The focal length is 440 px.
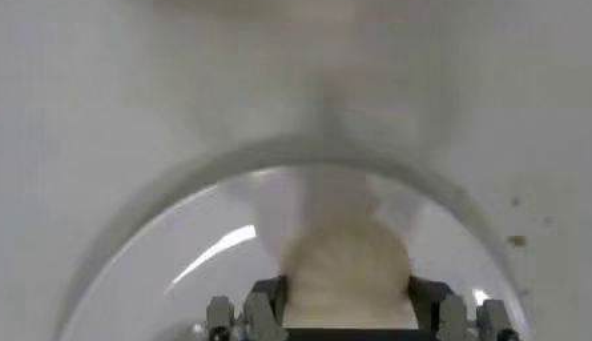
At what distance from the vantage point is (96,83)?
33.1 cm

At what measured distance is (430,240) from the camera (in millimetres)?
347

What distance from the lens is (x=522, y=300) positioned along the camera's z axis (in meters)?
0.356

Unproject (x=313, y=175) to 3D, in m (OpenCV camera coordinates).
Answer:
(0.014, 0.004, 0.335)

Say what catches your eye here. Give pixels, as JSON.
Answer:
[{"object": "baozi", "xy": [349, 269]}]

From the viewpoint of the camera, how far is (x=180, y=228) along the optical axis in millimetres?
316

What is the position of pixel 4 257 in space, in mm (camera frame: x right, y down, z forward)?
(-202, 61, 316)

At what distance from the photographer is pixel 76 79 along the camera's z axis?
33.0 cm

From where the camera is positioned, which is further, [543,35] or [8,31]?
[543,35]

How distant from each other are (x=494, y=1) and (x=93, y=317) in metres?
0.404

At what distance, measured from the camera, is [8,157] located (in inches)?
12.64

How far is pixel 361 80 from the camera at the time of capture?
35.3 cm

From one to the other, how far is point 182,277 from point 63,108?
0.149m

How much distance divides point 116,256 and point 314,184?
5.83 inches

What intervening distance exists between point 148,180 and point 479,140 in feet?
0.881

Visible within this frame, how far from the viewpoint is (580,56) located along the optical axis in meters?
0.377

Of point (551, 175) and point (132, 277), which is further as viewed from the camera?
point (551, 175)
